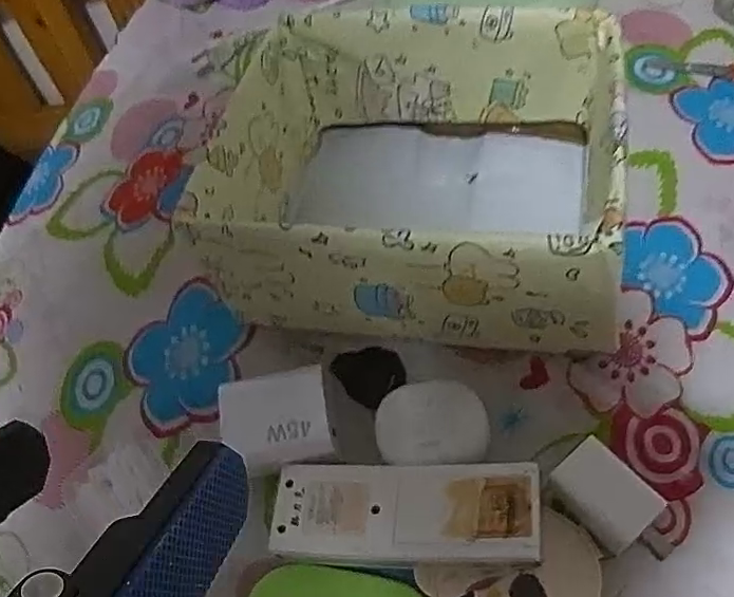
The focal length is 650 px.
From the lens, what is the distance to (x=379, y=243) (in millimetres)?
259

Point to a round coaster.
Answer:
(518,589)

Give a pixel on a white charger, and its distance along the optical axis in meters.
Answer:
(280, 420), 0.307 meters

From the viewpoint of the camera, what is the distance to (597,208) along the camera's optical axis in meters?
0.281

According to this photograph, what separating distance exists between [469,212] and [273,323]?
0.127 m

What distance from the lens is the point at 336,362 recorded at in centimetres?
34.1

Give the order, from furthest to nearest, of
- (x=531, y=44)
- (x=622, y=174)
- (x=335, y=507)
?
(x=531, y=44) → (x=335, y=507) → (x=622, y=174)

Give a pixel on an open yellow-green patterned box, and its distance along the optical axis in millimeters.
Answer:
[433, 198], 378 millimeters

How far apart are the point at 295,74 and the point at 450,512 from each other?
0.849ft

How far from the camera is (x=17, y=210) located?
0.472m

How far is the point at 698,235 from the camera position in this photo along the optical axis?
33.4cm

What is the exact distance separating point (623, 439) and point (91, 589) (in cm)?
26.6

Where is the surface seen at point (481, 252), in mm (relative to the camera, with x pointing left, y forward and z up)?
(-44, 248, 18)

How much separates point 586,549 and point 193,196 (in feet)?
0.784

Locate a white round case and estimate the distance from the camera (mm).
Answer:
(433, 425), 296 mm

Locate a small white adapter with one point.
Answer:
[613, 493]

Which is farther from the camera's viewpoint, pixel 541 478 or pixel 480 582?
pixel 541 478

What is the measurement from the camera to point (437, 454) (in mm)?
288

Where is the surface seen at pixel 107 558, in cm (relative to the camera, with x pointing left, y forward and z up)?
(3.9, 8.3, -3.7)

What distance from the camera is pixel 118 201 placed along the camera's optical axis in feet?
1.473

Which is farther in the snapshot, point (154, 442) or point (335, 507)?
point (154, 442)

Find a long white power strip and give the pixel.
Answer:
(407, 511)

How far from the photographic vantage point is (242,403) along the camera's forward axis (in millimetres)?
315
